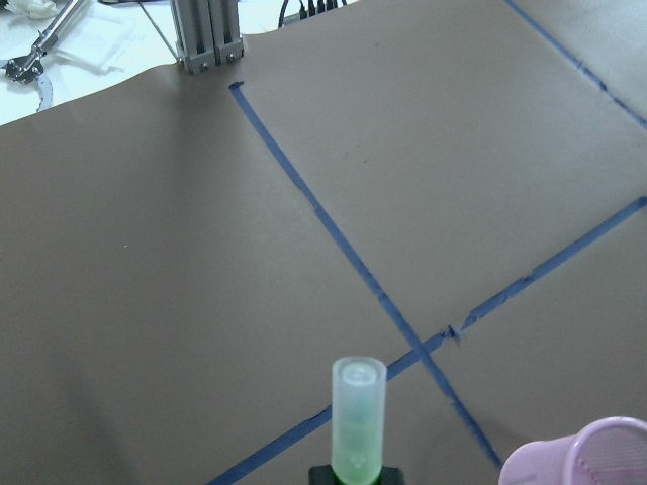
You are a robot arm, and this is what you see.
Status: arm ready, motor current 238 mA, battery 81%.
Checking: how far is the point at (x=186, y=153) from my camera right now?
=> Around 50.4 cm.
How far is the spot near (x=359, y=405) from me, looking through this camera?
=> Around 14.8 cm.
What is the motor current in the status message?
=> 238 mA
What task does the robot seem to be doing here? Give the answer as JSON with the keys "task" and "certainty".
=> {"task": "holding or moving a pale, tube-like object above a taped table", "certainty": "low"}
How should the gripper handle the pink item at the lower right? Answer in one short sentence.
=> Grip it gently by its side or rim so it doesn't get squeezed or tipped over.
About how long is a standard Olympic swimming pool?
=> 50 metres
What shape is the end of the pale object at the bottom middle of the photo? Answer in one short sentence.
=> It is a narrow cylinder with a rounded top.
